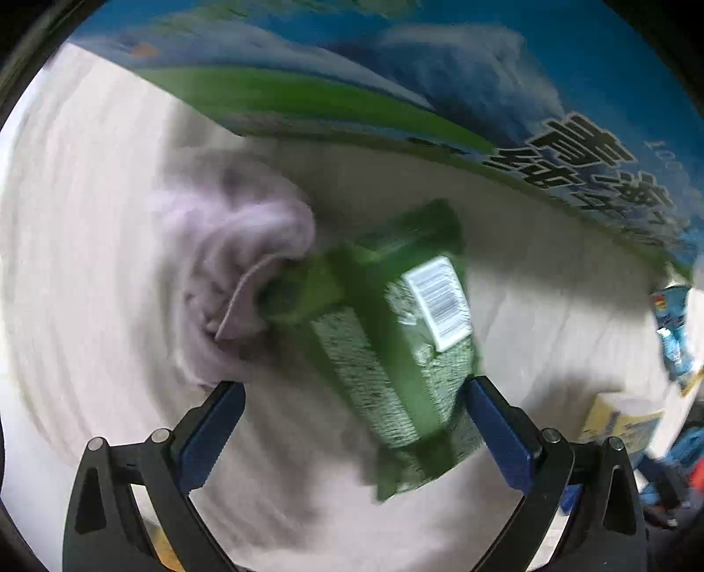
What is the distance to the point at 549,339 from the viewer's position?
135 mm

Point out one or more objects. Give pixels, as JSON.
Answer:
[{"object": "green packet", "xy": [395, 335]}, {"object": "box", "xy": [439, 89]}]
